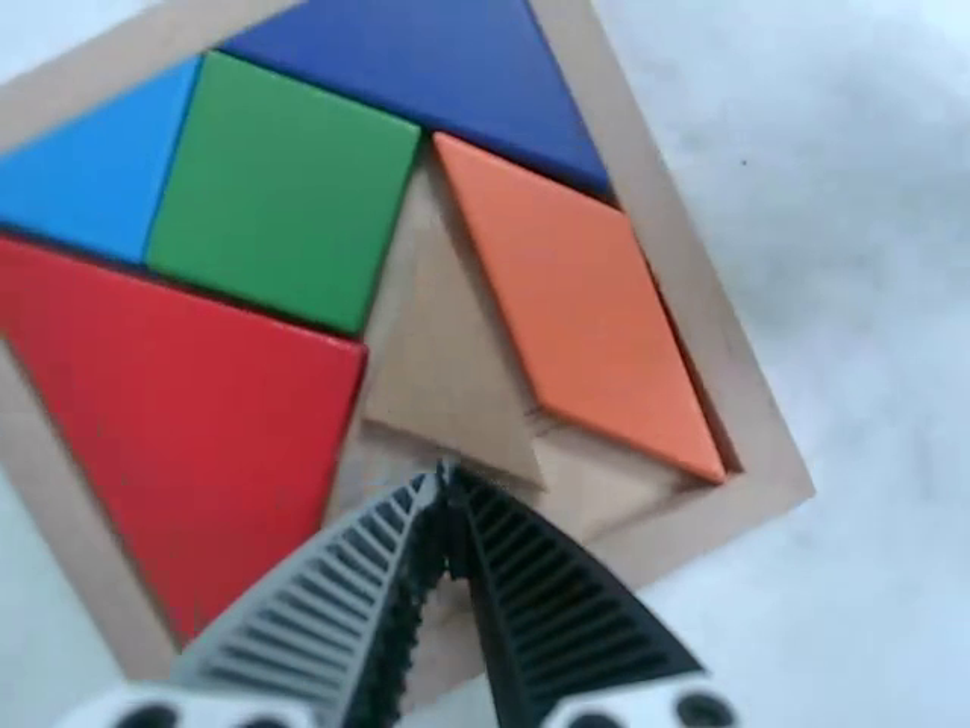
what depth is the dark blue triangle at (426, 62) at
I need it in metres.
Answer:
0.114 metres.
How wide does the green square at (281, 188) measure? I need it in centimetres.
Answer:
3.7 centimetres.
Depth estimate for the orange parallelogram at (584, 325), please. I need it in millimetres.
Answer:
117 millimetres.
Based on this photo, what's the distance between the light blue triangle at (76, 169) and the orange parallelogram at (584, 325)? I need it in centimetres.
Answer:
8.6 centimetres.
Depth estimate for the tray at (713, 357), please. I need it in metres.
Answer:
0.121 metres.
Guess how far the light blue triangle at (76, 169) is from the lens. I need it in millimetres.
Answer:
110 millimetres.
